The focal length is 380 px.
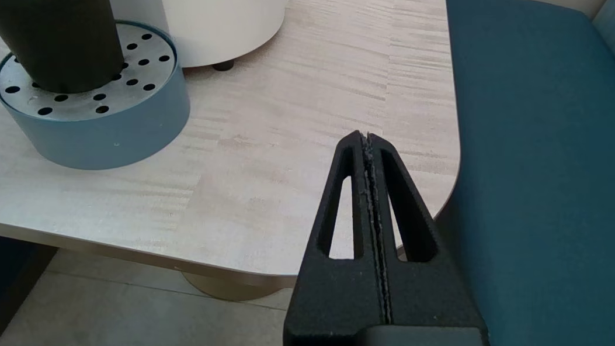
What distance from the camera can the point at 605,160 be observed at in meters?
0.69

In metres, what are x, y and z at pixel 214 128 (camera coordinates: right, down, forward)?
(-0.076, -0.036, 0.313)

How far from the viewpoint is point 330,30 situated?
41.2 cm

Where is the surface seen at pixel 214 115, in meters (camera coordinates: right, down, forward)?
(-0.078, -0.049, 0.322)

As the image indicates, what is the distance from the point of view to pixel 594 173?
0.66 meters

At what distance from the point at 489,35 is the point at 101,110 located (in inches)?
38.08

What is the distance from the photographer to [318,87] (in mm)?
348

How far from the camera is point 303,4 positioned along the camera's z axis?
446 millimetres

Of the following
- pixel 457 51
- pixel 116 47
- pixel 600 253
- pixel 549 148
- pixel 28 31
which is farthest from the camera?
pixel 457 51

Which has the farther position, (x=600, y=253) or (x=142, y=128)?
(x=600, y=253)

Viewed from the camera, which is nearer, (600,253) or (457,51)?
(600,253)

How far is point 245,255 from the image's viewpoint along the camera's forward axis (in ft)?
0.80

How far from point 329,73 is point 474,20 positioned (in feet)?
2.71

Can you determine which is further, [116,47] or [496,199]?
[496,199]

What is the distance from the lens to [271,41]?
1.299 feet

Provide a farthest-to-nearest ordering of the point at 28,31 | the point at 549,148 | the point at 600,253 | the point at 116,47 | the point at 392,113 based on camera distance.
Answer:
1. the point at 549,148
2. the point at 600,253
3. the point at 392,113
4. the point at 116,47
5. the point at 28,31

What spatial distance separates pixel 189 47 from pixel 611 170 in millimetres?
761

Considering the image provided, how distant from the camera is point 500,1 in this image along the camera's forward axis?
1.05m

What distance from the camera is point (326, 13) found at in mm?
435

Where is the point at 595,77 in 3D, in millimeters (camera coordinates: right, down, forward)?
(681, -226, 839)

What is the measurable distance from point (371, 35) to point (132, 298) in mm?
904

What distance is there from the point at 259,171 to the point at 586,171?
672 millimetres

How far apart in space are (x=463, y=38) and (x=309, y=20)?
66.7cm
